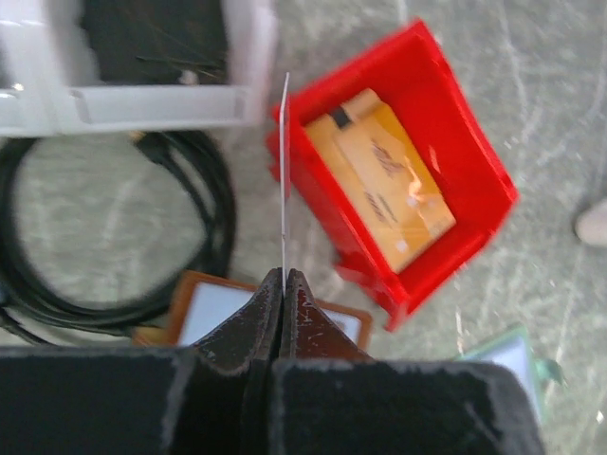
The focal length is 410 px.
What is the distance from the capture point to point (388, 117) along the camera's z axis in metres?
0.319

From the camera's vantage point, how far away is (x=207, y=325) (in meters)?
0.266

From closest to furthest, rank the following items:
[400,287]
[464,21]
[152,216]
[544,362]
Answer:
[400,287] < [152,216] < [464,21] < [544,362]

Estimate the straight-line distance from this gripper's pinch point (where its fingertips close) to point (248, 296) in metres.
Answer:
0.141

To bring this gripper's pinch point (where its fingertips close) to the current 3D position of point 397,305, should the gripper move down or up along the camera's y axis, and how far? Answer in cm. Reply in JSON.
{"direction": "down", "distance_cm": 3.0}

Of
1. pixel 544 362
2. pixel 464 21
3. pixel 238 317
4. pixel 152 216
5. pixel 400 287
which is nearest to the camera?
pixel 238 317

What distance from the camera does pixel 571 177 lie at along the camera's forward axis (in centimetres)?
40.7

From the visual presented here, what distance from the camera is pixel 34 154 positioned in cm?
25.6

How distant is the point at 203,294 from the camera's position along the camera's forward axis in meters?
0.265

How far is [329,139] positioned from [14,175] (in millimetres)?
207

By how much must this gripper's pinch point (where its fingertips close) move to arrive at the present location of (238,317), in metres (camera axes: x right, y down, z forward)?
(-0.010, 0.003, -0.051)

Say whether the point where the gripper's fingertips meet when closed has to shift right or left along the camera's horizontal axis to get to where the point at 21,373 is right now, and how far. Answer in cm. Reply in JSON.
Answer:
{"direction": "left", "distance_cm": 1.7}

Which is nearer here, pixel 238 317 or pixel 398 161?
pixel 238 317

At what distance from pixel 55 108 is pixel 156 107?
5.3 centimetres

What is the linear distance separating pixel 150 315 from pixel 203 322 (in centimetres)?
3.7

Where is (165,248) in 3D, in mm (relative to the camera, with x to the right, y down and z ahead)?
(-95, 15, 282)

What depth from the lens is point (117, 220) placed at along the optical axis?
272mm

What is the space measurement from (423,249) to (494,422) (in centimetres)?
31.2

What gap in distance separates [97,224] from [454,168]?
25.5 cm

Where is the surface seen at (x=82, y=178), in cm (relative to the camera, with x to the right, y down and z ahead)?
(-14.4, -3.2, 26.5)

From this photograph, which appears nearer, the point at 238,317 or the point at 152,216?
the point at 238,317

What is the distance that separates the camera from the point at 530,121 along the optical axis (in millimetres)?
389

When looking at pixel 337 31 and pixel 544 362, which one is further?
pixel 544 362

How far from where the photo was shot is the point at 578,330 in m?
0.412

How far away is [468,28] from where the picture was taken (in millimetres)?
364

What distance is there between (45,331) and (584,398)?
1.622 ft

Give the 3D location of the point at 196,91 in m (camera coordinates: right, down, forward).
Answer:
(-0.064, -0.081, 0.244)
